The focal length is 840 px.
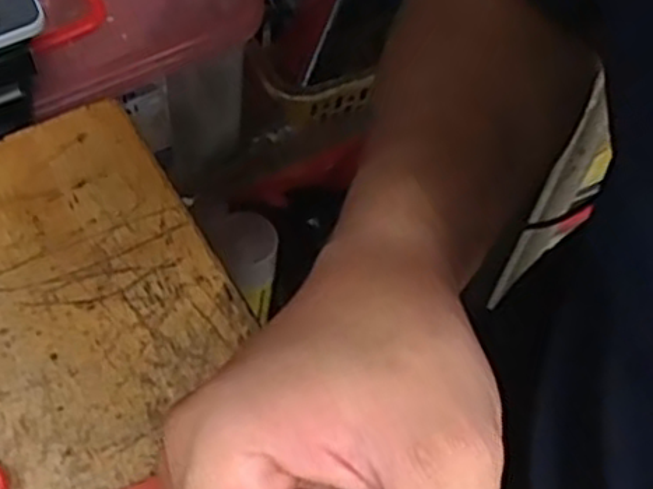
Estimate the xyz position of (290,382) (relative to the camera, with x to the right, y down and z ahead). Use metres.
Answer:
(-0.009, 0.032, 0.202)

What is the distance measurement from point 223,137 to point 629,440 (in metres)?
0.32

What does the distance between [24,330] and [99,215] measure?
0.06 m

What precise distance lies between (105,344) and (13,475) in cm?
6.0

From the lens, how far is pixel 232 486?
0.19 metres

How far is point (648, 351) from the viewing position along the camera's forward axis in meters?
0.32

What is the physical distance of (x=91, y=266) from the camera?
34.3 cm

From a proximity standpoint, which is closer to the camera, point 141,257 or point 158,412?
point 158,412

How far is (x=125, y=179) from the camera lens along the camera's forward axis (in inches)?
14.49

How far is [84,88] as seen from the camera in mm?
432

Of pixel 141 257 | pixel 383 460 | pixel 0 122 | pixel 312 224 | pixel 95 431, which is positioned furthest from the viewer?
pixel 312 224

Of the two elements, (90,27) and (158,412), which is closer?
(158,412)

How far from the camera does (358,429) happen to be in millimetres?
203

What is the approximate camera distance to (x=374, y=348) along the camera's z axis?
0.21 meters

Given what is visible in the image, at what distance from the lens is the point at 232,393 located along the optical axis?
0.20 metres

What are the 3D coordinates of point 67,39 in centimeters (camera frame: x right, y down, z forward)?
(-14.4, -11.4, 44.9)

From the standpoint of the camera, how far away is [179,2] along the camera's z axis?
0.47 meters

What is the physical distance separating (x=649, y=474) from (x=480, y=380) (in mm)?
148

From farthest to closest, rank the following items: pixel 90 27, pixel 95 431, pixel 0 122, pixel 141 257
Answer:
pixel 90 27 > pixel 0 122 > pixel 141 257 > pixel 95 431

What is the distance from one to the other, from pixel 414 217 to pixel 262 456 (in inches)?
3.65

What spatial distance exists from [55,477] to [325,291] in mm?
136

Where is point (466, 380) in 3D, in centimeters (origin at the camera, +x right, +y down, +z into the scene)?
(3.2, 3.2, 20.9)

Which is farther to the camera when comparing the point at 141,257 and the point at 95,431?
the point at 141,257
